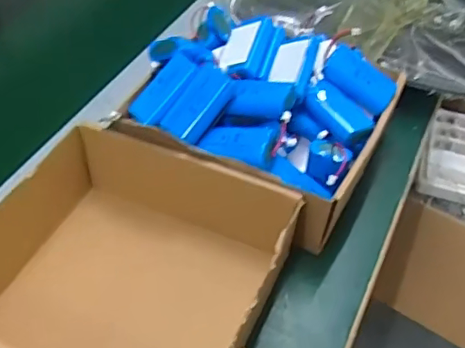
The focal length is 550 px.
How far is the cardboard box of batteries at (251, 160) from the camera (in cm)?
51.1
